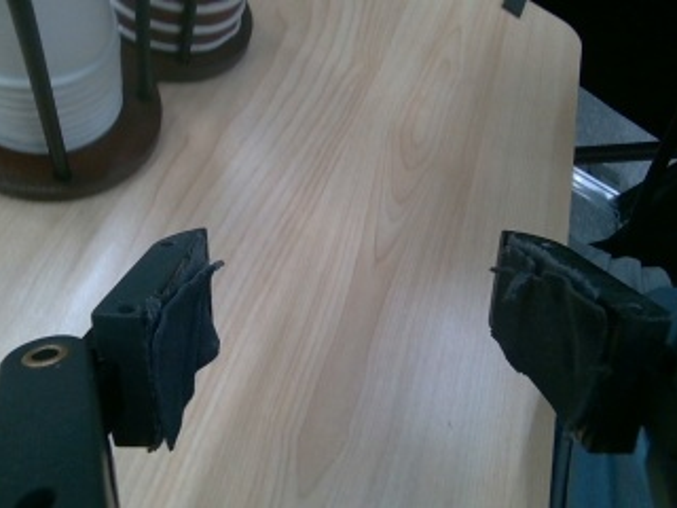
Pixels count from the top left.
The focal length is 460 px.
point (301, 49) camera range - 0.321 m
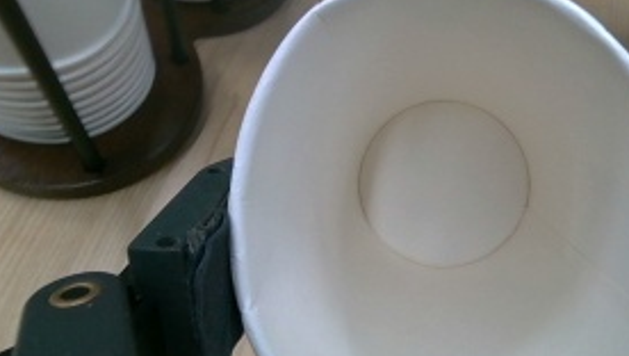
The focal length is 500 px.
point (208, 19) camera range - 0.260 m
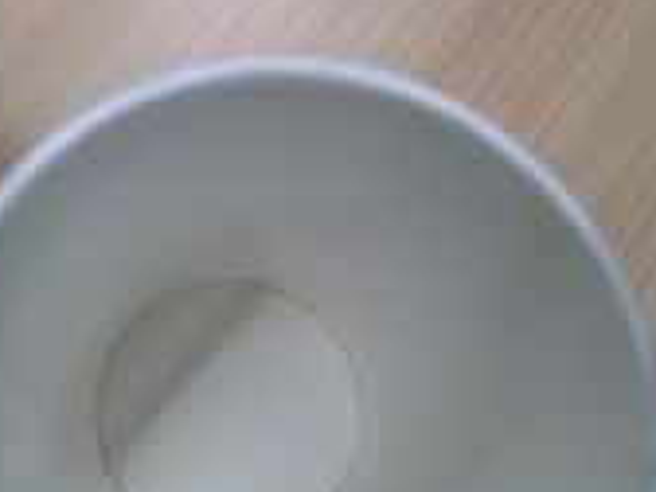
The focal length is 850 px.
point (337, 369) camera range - 0.204 m
